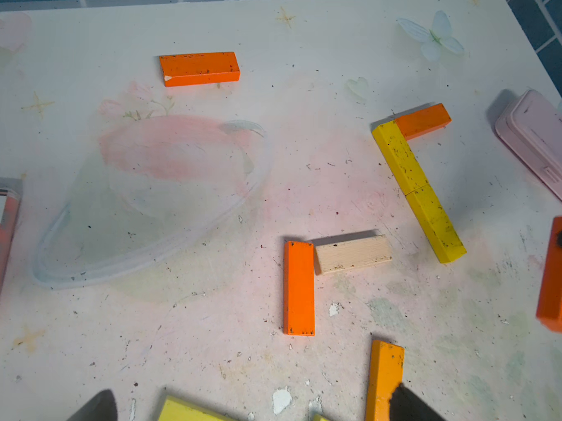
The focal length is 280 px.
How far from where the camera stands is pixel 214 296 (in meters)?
0.266

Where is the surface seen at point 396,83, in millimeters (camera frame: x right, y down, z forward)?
(162, -166, 429)

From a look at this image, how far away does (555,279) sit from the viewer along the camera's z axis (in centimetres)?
23.9

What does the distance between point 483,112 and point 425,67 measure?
0.107 meters

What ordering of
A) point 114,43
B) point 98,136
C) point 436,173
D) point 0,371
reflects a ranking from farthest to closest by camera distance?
1. point 436,173
2. point 114,43
3. point 98,136
4. point 0,371

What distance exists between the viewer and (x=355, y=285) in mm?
314

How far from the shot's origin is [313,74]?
391mm

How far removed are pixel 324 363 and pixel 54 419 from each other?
0.792 feet

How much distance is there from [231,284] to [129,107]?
21.5cm

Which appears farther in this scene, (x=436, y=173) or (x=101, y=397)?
(x=436, y=173)

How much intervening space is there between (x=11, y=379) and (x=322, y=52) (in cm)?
47.9

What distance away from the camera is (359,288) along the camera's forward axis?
0.314 metres

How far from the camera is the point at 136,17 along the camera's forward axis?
1.118 ft

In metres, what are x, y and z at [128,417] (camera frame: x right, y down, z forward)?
(-0.131, 0.166, 0.215)

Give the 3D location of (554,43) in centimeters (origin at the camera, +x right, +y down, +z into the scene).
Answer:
(49.4, -28.3, 58.9)

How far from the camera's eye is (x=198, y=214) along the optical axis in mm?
287

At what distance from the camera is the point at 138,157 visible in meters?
0.288

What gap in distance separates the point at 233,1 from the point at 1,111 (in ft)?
0.995

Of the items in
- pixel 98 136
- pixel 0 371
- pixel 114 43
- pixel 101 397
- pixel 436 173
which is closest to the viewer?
pixel 101 397

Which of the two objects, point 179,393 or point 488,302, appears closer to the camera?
point 179,393

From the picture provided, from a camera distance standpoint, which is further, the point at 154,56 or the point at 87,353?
the point at 154,56

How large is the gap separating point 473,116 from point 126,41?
1.585ft

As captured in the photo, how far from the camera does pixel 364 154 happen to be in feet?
1.221
